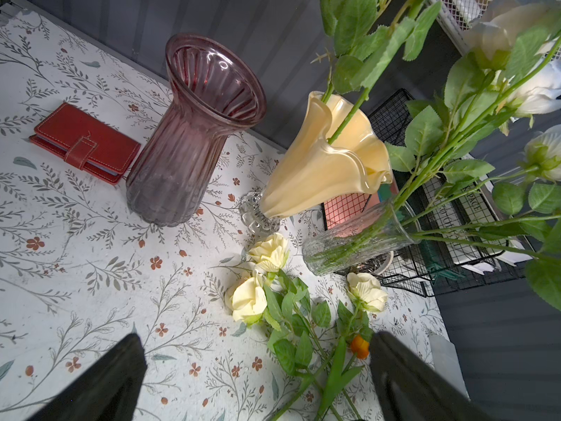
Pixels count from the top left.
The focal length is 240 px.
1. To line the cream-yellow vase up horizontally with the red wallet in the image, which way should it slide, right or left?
left
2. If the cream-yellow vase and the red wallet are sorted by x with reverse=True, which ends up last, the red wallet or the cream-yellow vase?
the red wallet
